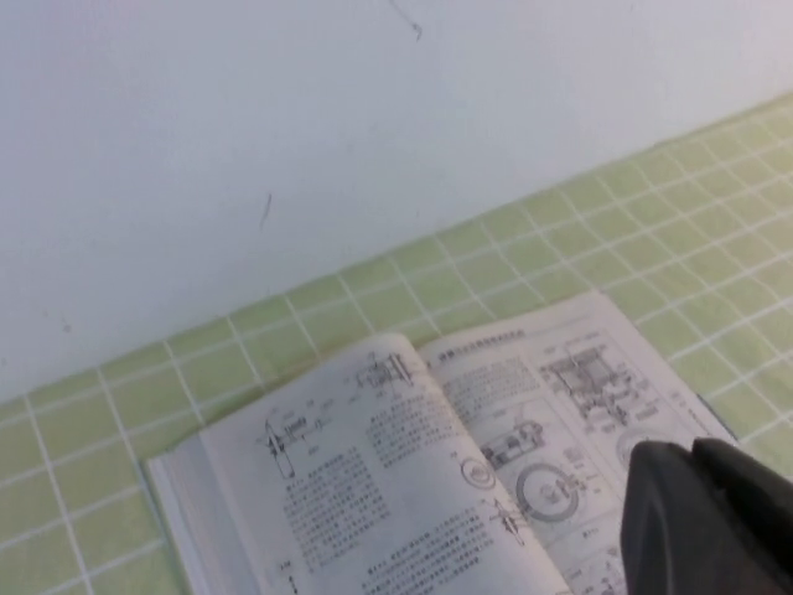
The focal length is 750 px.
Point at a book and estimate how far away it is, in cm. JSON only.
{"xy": [455, 465], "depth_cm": 47.9}
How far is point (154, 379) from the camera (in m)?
0.556
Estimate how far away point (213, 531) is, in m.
0.469
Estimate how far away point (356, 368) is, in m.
0.522
